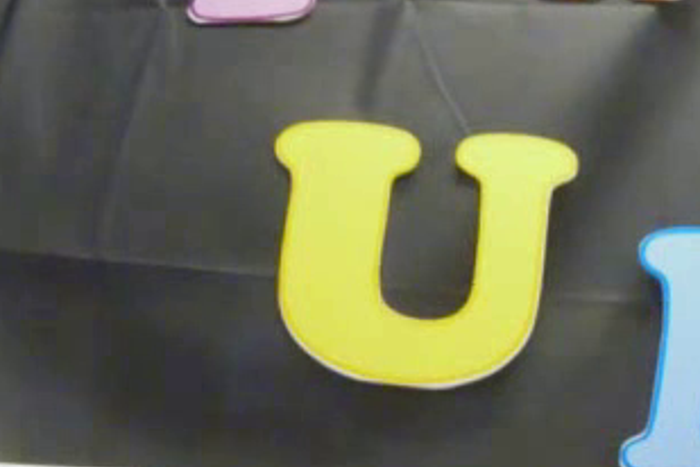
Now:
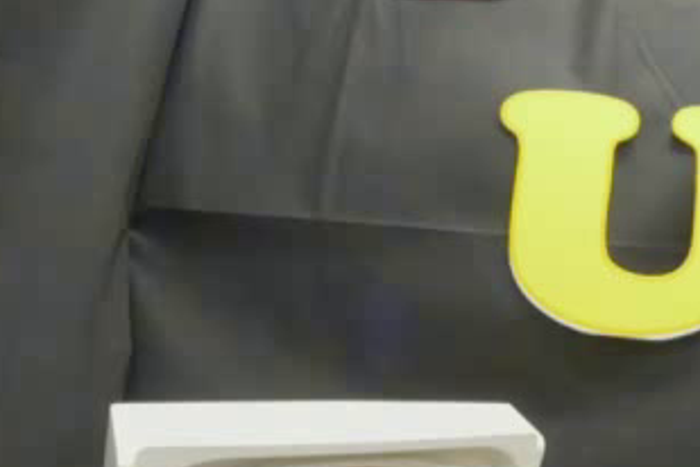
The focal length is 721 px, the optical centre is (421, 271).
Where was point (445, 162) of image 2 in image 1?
[222, 198]
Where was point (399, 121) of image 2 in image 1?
[181, 156]
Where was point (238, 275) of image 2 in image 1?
[26, 314]
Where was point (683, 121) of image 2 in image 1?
[468, 151]
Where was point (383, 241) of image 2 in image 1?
[158, 281]
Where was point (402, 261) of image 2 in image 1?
[177, 303]
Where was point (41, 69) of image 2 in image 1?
out of view
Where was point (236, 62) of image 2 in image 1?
[37, 97]
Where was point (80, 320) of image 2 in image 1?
out of view
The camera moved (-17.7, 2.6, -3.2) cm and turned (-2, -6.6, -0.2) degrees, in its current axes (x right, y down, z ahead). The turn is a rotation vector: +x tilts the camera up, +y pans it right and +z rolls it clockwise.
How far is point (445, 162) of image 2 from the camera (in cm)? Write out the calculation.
Same point in image 1: (222, 198)
Lens distortion: too large to triangulate
Estimated depth ≈ 92.4 cm
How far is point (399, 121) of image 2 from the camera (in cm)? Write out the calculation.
Same point in image 1: (181, 156)
Lens distortion: too large to triangulate
Estimated depth ≈ 94.6 cm
